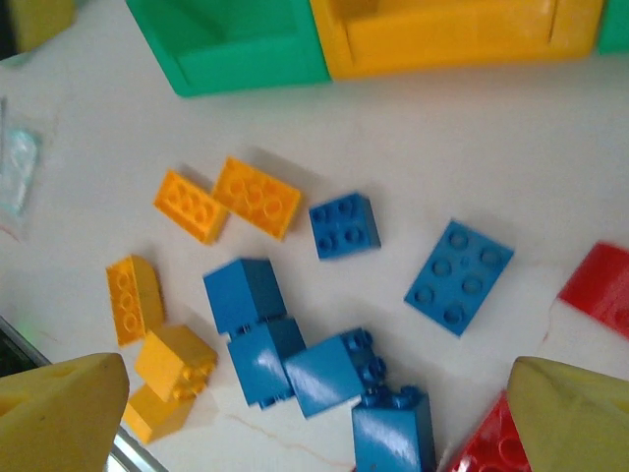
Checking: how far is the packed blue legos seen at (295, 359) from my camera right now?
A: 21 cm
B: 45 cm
A
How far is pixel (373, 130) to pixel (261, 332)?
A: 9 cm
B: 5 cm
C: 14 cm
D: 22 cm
C
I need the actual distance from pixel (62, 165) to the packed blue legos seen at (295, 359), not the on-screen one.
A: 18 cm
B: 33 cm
B
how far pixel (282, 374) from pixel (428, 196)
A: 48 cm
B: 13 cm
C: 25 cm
B
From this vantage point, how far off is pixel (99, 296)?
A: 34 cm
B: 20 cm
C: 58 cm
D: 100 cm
A
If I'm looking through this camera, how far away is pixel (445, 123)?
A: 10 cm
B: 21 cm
B
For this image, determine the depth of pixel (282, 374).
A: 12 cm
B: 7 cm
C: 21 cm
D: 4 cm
C
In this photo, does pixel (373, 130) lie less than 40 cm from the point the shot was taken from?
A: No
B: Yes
B
